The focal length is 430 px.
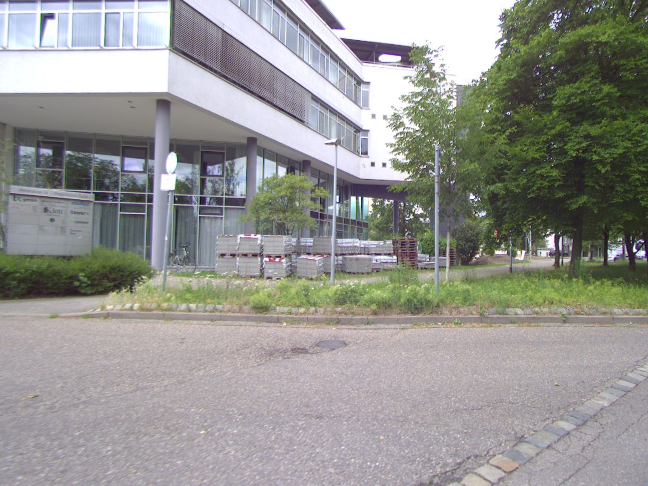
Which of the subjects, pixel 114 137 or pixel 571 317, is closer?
pixel 571 317

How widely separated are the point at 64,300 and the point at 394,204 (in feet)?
108

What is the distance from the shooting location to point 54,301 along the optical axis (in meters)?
9.69

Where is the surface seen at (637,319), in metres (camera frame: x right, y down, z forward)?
(5.86, 1.37, 7.66)

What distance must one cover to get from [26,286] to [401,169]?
32.3ft

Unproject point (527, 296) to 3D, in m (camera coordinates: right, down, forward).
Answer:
(3.87, 0.97, 7.88)

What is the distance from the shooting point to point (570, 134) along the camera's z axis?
443 inches

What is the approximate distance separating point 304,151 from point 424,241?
9.22m

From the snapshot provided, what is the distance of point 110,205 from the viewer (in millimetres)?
21824

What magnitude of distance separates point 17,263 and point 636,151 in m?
16.3

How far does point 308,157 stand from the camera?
1010 inches

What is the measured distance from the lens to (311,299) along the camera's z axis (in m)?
7.72

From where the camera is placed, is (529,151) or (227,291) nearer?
(227,291)

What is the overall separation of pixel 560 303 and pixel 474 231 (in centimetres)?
2375

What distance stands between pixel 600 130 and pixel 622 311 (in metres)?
4.83

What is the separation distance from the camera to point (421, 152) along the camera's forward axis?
10.8m

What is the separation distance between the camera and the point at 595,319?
7542 millimetres

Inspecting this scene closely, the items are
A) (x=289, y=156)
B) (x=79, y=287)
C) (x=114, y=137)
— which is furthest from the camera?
(x=289, y=156)

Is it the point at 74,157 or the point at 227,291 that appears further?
the point at 74,157

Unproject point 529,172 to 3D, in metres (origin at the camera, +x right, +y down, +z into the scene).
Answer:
(5.65, -1.85, 11.38)

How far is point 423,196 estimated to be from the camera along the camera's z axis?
10.7 meters

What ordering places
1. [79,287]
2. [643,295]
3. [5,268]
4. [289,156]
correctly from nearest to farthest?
[643,295] < [5,268] < [79,287] < [289,156]

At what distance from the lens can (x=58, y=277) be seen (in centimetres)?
1036
